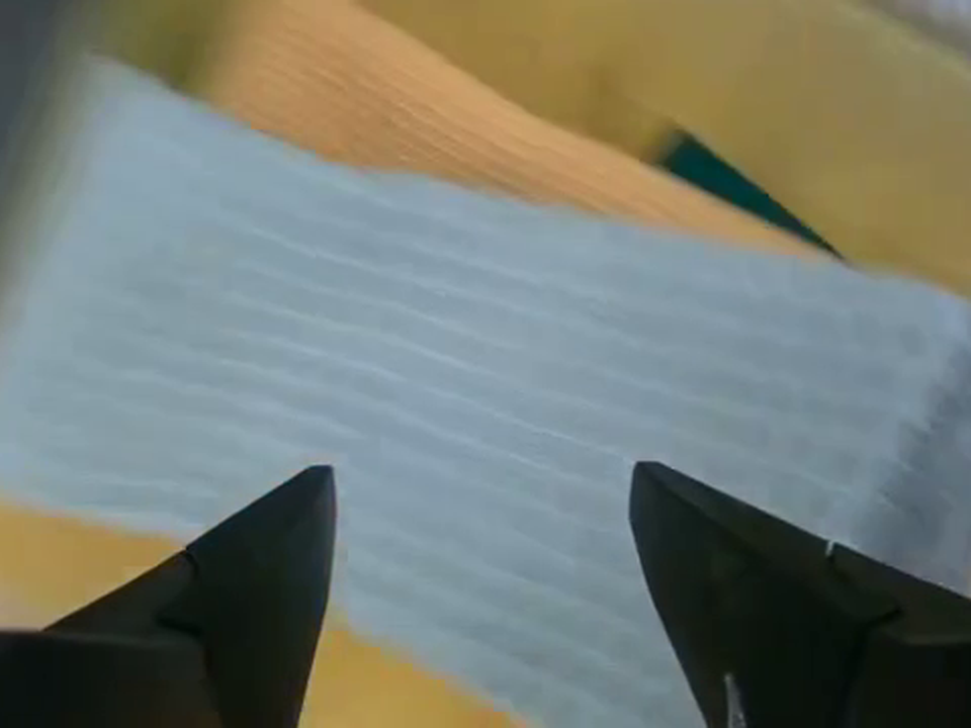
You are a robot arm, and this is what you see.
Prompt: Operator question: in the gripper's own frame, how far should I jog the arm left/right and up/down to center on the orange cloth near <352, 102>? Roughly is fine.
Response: left: 3 cm, then up: 6 cm

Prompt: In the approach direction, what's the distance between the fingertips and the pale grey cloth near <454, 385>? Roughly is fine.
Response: 3 cm

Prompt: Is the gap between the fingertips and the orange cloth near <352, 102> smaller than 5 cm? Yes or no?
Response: no

